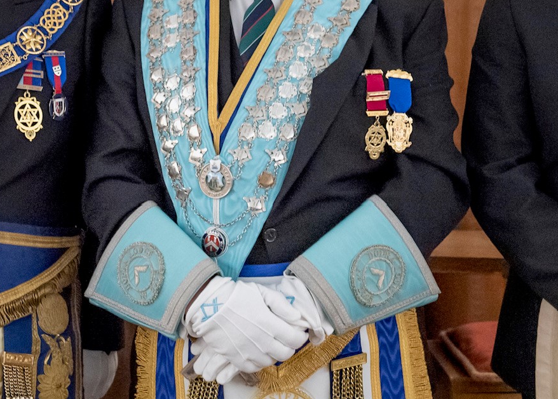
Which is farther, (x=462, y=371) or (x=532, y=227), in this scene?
(x=462, y=371)

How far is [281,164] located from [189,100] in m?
0.16

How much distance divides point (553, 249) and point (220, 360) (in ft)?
1.73

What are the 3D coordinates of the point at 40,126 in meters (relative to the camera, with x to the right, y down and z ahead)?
(-0.35, -0.11, 1.86)

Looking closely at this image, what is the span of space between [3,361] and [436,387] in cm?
122

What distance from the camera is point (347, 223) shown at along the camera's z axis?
1760mm

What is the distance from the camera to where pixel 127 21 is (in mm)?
1927

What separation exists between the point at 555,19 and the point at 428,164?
33 centimetres

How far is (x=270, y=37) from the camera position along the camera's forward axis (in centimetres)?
185

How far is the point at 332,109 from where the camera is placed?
181 cm

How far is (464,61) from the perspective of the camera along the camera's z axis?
12.5 ft

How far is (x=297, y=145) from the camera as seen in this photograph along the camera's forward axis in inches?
71.1

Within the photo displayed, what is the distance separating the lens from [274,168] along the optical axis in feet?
5.91

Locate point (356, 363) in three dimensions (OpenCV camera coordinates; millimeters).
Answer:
(110, 230, 1808)

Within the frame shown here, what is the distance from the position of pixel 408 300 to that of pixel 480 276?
6.82 feet

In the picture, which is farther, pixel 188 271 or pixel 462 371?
pixel 462 371

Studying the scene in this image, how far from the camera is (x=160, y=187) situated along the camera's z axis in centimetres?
186

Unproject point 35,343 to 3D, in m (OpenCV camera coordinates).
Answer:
(-0.35, 0.21, 1.82)

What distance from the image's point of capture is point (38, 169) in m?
1.86

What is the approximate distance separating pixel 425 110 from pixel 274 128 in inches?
9.1
